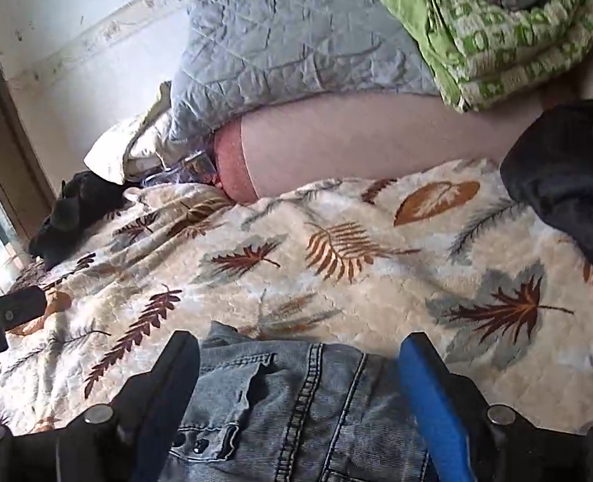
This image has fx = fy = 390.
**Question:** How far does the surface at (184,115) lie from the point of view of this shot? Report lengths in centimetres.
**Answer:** I'd estimate 82.0 cm.

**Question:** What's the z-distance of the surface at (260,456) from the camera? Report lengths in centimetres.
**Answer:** Close to 24.6 cm.

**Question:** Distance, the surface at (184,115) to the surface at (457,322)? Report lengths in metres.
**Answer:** That's roughly 0.717 m.

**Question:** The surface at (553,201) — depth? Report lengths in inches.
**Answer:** Around 16.4 in.

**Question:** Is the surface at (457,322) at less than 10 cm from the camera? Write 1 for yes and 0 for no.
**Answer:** 0

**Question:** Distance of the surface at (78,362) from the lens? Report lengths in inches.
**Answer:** It's roughly 18.5 in from the lens.

